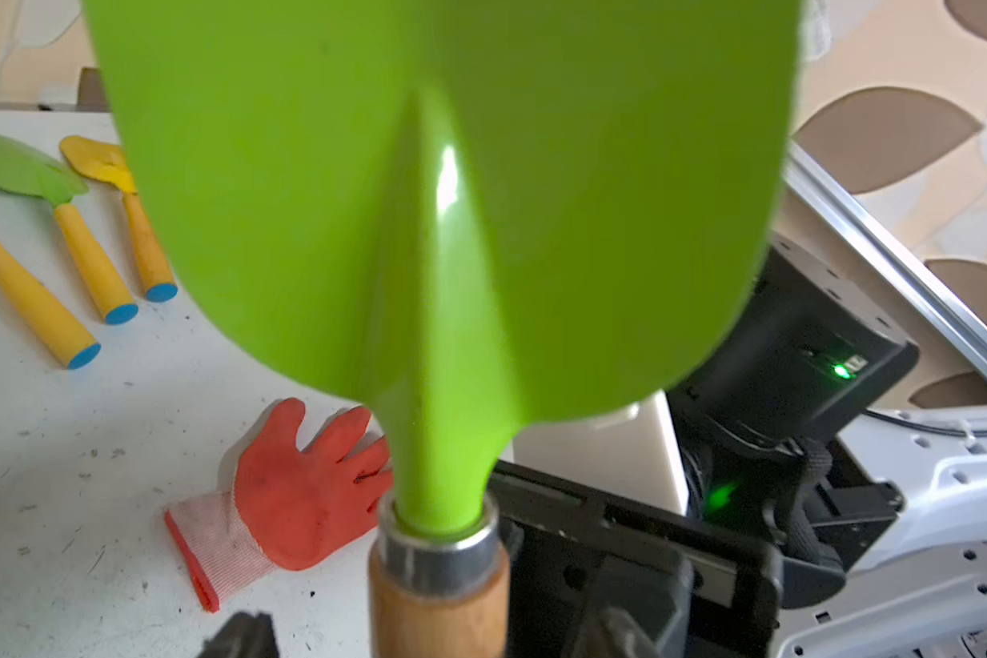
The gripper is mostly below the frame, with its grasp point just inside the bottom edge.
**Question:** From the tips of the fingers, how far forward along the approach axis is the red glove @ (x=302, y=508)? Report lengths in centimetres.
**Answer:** 24.8 centimetres.

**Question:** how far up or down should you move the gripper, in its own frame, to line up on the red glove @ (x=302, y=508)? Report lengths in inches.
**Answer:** Down: 8.2 inches.

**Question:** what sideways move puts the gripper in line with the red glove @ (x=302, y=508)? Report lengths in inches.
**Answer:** Left: 3.9 inches.

